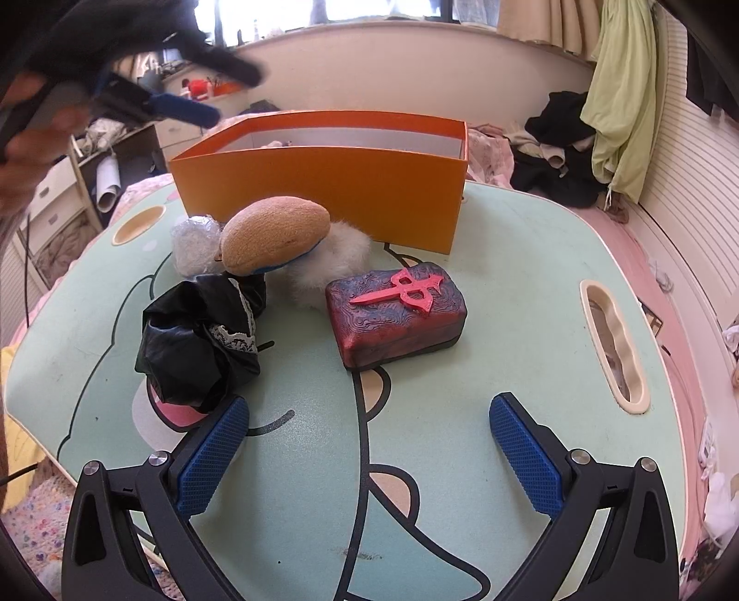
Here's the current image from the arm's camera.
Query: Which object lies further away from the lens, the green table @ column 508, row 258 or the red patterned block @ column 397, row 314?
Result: The green table
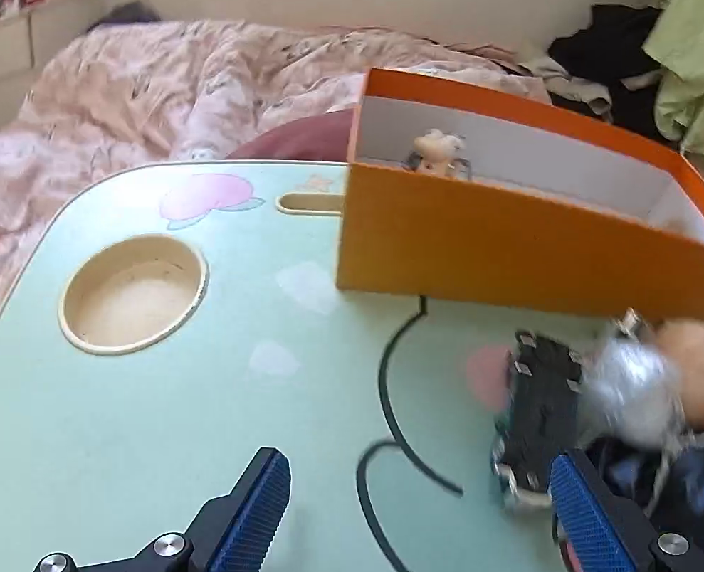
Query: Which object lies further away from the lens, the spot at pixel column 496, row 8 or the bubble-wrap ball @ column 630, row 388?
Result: The spot at pixel column 496, row 8
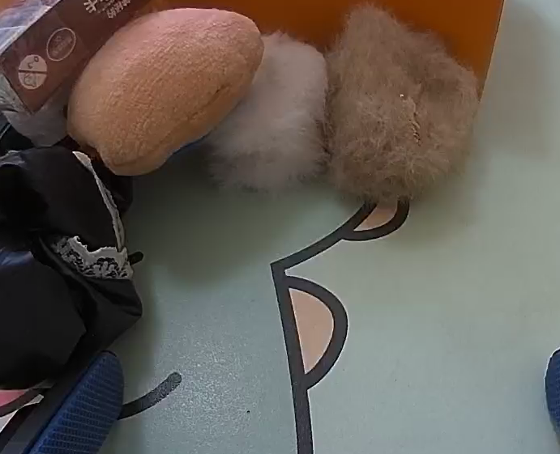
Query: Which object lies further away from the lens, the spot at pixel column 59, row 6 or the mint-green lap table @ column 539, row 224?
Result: The mint-green lap table @ column 539, row 224
